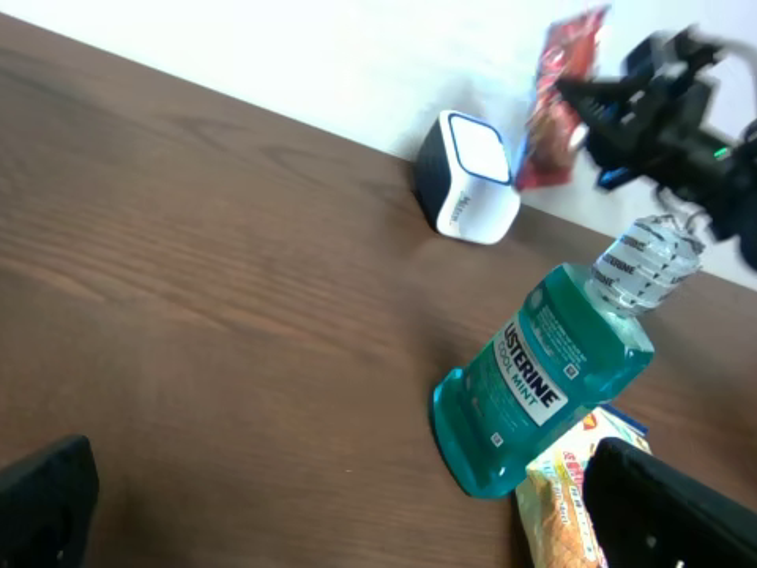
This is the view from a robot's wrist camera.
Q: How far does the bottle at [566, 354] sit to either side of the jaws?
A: right by 10.9 centimetres
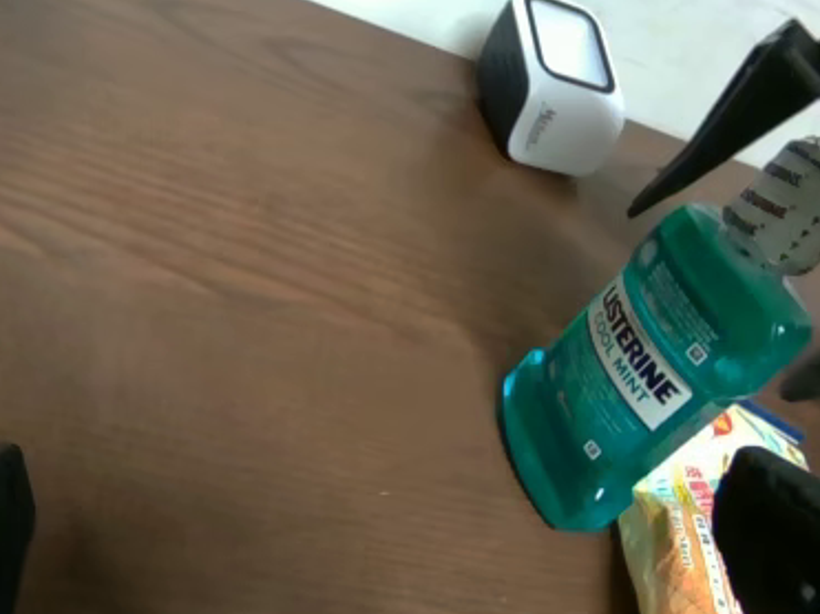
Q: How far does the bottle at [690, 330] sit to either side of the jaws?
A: right by 10.9 centimetres
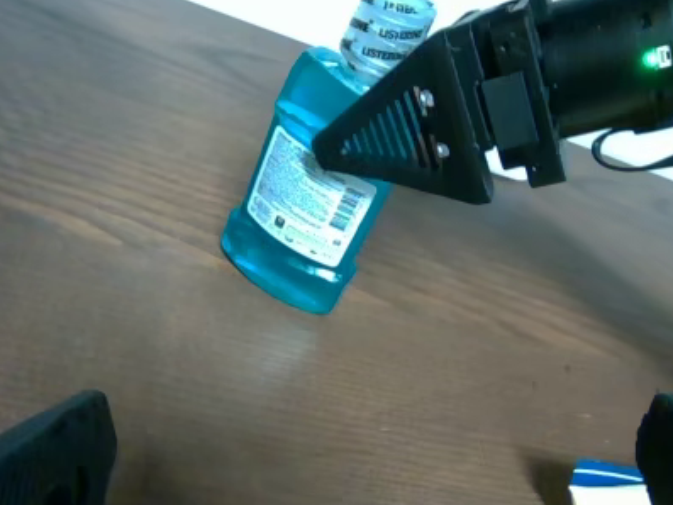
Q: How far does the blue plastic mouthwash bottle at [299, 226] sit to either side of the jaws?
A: left by 3.7 centimetres
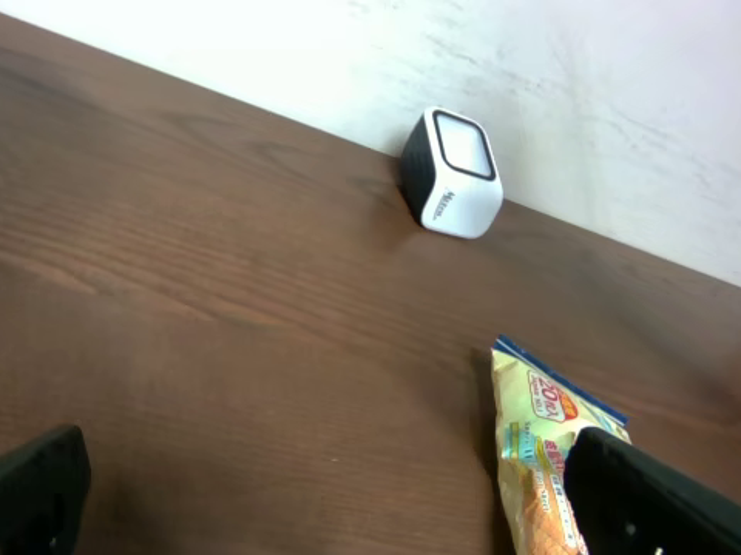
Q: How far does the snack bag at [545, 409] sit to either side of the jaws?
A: right by 14.3 centimetres
